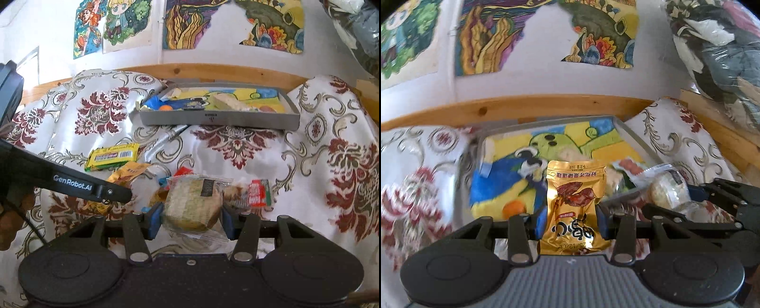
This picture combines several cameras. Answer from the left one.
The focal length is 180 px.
Question: Could you figure out which of the point at 230,196 and the point at 208,131 is farther away?
Answer: The point at 208,131.

Question: Is the distance from the camera to the point at 136,123 greater than the distance to the point at 164,217? Return a boolean.
Answer: True

Question: What's the z-distance of the point at 146,201 from the camera?
Answer: 25.4 centimetres.

Question: For this image, determine the depth of the point at 272,133.
Answer: 32.1 centimetres.

Question: Find out if the point at 65,122 is farther than 18 centimetres from the camera
Return a boolean.
Answer: True

Question: Checking: how far is the point at 272,133 from the point at 136,123?
Answer: 31.6 centimetres.

